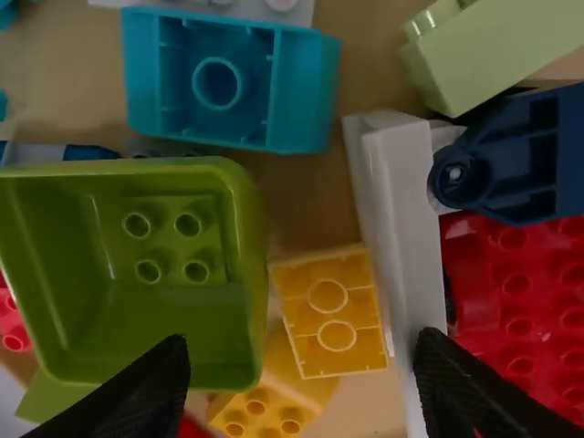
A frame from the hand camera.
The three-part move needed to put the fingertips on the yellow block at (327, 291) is 0.8 centimeters to the right, 0.5 centimeters up and 2.0 centimeters forward.
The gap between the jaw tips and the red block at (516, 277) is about 6.8 centimeters.
